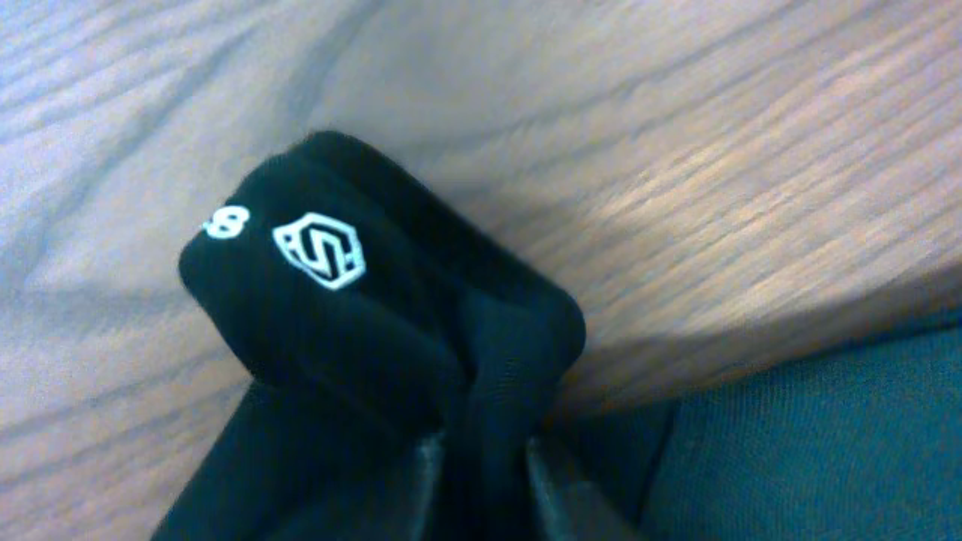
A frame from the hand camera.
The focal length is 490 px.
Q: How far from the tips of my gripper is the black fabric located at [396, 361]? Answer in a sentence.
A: Measured from the fingertips, the black fabric located at [396, 361] is 31 mm away.
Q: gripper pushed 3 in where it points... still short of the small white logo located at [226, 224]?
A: No.
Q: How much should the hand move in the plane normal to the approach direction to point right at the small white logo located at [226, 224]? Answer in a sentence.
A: Aligning the claw with the small white logo located at [226, 224] in the gripper frame takes 62 mm left and 30 mm up.
